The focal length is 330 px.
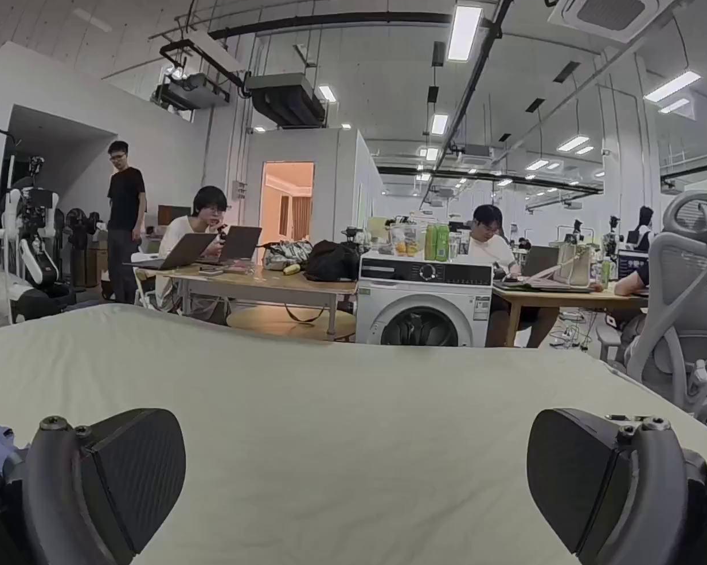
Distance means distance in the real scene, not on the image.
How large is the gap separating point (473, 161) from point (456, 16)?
5.611 meters

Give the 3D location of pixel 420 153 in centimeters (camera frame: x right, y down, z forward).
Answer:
(180.3, -347.0, 820.6)

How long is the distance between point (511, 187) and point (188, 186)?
24.786 feet

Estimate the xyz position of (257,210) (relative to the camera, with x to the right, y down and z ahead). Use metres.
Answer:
(-1.995, -1.466, 6.426)

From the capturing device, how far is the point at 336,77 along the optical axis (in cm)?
703.5

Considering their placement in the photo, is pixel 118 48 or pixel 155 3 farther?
pixel 118 48

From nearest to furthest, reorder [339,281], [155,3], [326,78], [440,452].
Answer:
[440,452], [339,281], [155,3], [326,78]

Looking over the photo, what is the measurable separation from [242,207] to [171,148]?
1926 mm

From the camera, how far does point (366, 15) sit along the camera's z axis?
121.32 inches

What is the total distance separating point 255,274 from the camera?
1.388 m

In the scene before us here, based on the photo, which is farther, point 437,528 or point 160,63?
point 160,63

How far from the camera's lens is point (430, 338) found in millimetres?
1442

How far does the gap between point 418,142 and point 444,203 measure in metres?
1.851

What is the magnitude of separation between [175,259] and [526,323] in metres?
2.133

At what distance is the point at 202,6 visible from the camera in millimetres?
4228

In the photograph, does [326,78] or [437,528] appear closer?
[437,528]

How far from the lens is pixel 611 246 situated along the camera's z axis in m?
4.033

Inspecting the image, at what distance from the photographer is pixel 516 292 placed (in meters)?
1.281

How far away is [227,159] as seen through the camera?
574.3 cm

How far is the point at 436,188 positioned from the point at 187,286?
24.286 ft

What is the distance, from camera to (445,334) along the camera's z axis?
1430 mm

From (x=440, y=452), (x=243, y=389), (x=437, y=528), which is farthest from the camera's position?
(x=243, y=389)

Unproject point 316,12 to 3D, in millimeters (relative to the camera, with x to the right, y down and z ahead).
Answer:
(-688, -4838, 4488)
